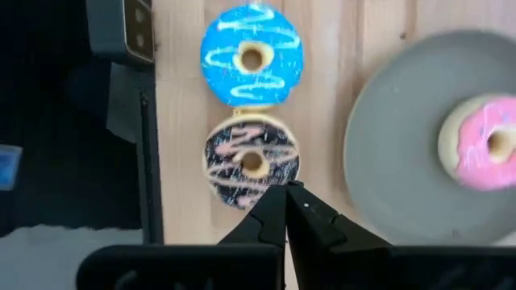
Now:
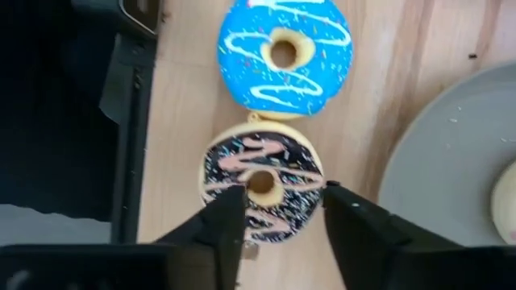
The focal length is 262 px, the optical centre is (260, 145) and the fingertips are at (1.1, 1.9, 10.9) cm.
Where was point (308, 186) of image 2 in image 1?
[285, 158]
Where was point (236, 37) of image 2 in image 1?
[213, 54]
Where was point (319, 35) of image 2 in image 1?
[275, 43]
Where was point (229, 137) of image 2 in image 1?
[220, 130]
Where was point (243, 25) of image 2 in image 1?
[216, 44]
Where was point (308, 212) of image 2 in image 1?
[289, 177]
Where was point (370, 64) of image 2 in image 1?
[322, 55]
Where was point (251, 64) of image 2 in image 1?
[227, 73]
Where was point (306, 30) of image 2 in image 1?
[265, 40]
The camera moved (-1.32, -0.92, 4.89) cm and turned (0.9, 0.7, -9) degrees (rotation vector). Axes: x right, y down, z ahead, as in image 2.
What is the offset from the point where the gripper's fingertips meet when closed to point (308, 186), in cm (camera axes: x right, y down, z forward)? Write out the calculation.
Match in image 1: (285, 158)
Lens distortion: small
With the camera's turn undone = (285, 158) rotated by (-0.9, -0.7, 9) degrees = (279, 166)
Disparity in x = 279 − 308 = -29 px
Pixels from centre = 279 − 260 = 19 px
Depth = (focal length × move right − pixels from centre × move ahead) ÷ disparity = (262 × (-1.32) − 19 × 4.89) ÷ (-29) = (-345.84 − 92.91) ÷ (-29) = -438.75 ÷ (-29) = 15.1 cm
Right of the camera = (x − centre x) × depth ÷ focal length = (308 − 260) × 15.1 ÷ 262 = 2.8 cm
Down from the camera = (y − centre y) × depth ÷ focal length = (186 − 145) × 15.1 ÷ 262 = 2.4 cm
Offset = (right, down, depth) − fingertips = (2.8, 2.4, 15.1) − (1.1, 1.9, 10.9) = (1.7, 0.5, 4.2) cm
Between the fingers? no
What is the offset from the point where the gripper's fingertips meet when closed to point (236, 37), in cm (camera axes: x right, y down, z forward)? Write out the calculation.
Match in image 1: (213, 54)
Lens distortion: small
With the camera's turn undone = (213, 54) rotated by (-0.9, -0.7, 9) degrees = (224, 52)
Disparity in y = 52 − 37 = 15 px
Pixels from centre = 52 − 145 = -93 px
Depth = (focal length × move down − pixels from centre × move ahead) ÷ disparity = (262 × (-0.92) − (-93) × 4.89) ÷ 15 = (-241.04 − (-454.77)) ÷ 15 = 213.73 ÷ 15 = 14.2 cm
Right of the camera = (x − centre x) × depth ÷ focal length = (236 − 260) × 14.2 ÷ 262 = -1.3 cm
Down from the camera = (y − centre y) × depth ÷ focal length = (37 − 145) × 14.2 ÷ 262 = -5.9 cm
Offset = (right, down, depth) − fingertips = (-1.3, -5.9, 14.2) − (1.1, 1.9, 10.9) = (-2.4, -7.8, 3.3) cm
Between the fingers? no
